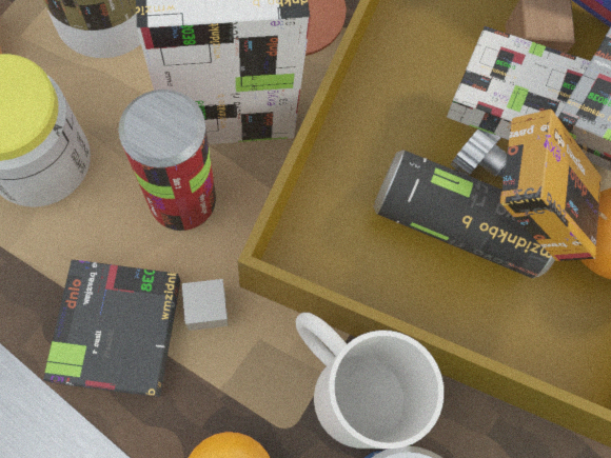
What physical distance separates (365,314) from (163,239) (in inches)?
6.98

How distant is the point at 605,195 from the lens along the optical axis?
0.501 metres

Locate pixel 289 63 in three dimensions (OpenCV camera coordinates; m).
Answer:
(-0.011, -0.110, 0.445)

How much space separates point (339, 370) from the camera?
1.629ft

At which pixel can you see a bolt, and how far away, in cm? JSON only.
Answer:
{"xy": [481, 154], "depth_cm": 51.4}

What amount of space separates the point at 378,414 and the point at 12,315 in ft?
0.924

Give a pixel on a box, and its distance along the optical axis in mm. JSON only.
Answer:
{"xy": [229, 46], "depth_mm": 418}

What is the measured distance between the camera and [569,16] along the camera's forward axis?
56.0cm

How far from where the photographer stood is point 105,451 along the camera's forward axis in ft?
4.172

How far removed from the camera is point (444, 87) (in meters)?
0.578

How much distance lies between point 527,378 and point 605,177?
0.216m

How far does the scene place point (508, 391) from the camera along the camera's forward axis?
46.7 centimetres

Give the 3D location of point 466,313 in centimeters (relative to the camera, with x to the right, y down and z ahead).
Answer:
(12.2, 6.4, 51.8)

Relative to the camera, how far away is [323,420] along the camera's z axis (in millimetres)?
462

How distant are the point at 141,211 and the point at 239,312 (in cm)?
11.3

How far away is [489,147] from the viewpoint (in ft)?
1.682

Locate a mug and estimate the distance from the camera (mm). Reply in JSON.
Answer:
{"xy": [373, 386], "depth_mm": 495}
